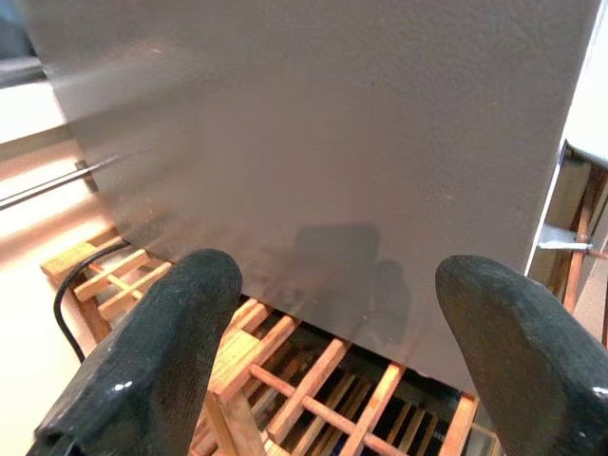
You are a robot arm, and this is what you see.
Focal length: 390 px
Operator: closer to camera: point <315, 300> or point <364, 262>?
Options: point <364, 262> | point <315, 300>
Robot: point <364, 262>
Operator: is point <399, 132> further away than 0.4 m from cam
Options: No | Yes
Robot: No
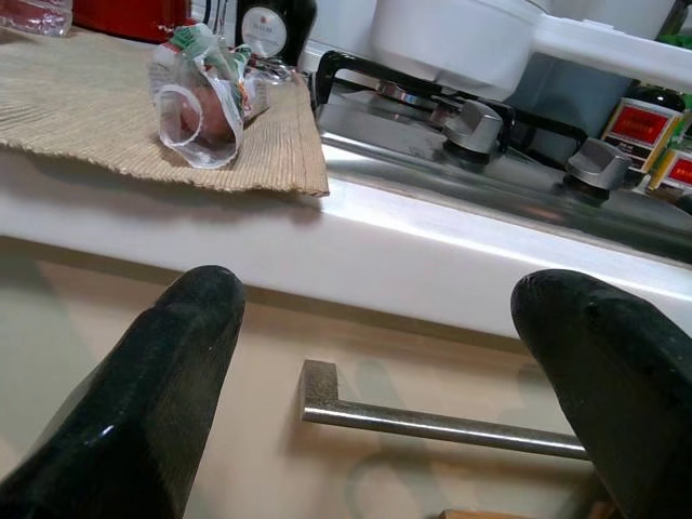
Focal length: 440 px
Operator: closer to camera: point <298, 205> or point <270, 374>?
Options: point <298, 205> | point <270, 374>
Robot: point <298, 205>
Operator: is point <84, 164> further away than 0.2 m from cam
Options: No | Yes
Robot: No
